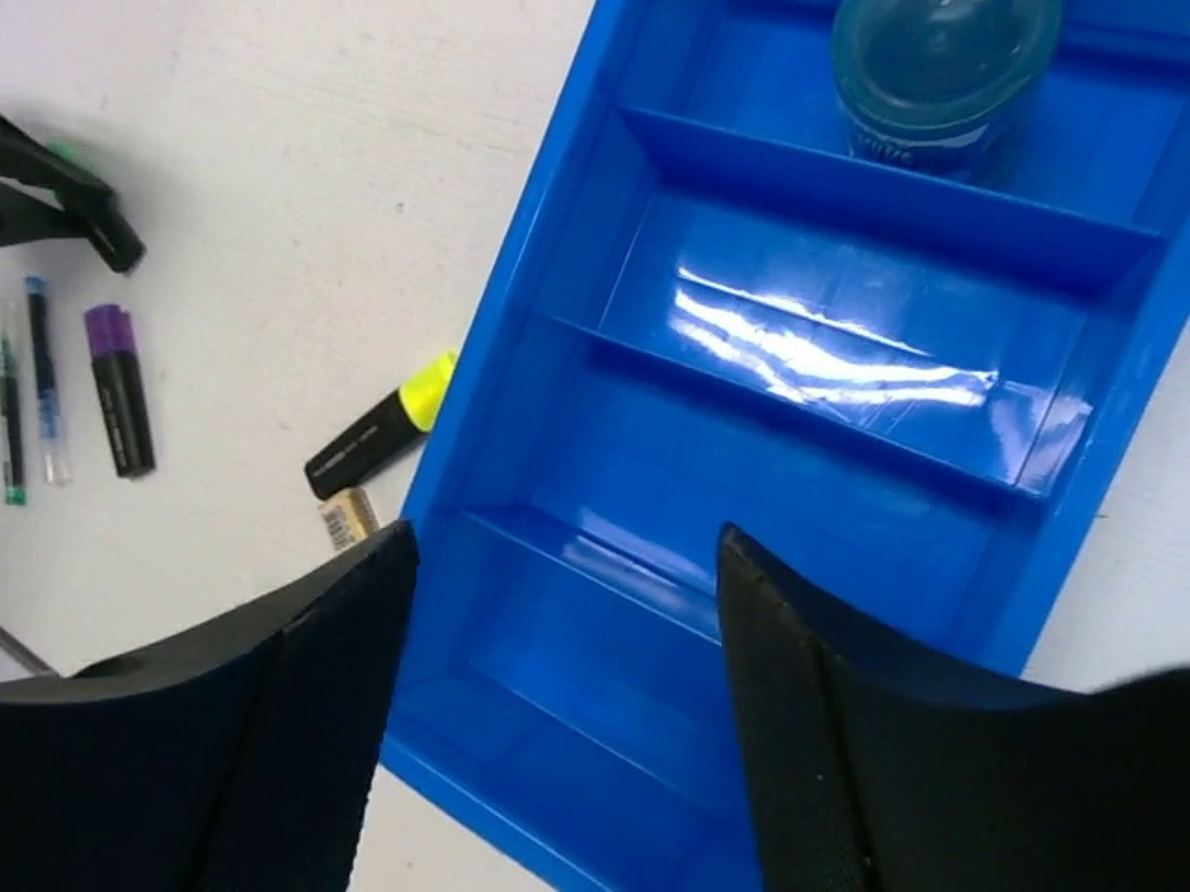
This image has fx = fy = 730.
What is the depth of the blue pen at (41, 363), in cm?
49.5
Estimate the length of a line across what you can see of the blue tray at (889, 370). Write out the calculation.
Actual size ~ 19.5 cm
Opposite edges: (484, 296), (1087, 525)
Size in the image = sqrt((1087 - 484)**2 + (525 - 296)**2) = 645 px
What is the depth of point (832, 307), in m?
0.292
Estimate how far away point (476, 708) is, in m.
0.307
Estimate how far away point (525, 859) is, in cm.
24.1
